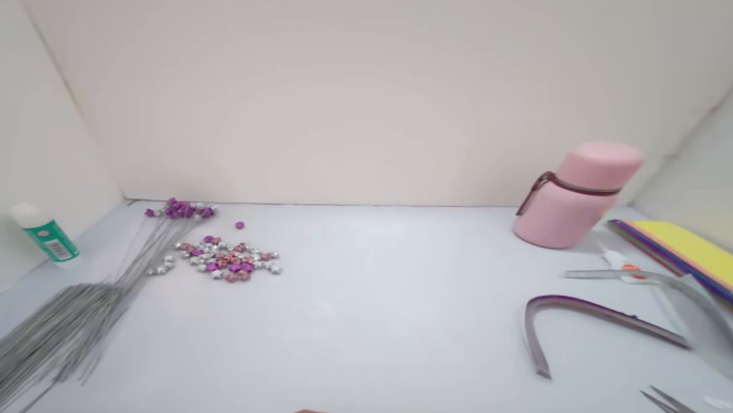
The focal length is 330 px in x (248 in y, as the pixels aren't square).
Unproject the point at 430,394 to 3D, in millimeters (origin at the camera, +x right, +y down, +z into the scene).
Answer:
(51, 199, 259)

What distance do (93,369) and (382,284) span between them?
0.961 ft

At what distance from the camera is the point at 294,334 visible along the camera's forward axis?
0.290 m

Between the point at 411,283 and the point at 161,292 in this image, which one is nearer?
the point at 161,292

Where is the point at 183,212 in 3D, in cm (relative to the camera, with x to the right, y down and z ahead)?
(-26.0, 1.1, 43.7)

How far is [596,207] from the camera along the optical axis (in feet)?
1.492

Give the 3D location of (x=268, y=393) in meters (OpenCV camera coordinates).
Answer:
(-0.076, 0.197, 0.235)

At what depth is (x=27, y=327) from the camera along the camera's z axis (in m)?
0.240

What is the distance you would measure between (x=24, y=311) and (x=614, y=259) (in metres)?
0.672

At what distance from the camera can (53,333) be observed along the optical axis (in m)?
0.241

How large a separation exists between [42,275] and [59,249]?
1.72 inches

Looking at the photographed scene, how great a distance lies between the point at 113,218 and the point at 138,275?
0.157 metres

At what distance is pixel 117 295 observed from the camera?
0.293 m

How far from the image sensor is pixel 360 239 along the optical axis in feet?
1.452

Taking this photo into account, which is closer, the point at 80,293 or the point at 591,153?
the point at 80,293

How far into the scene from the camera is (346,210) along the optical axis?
20.20 inches

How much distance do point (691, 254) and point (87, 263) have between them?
31.40 inches

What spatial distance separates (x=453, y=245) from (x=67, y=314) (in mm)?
450

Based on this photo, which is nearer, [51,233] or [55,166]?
[51,233]

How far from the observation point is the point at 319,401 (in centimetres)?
23.7

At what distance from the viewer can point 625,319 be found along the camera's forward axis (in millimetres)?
370
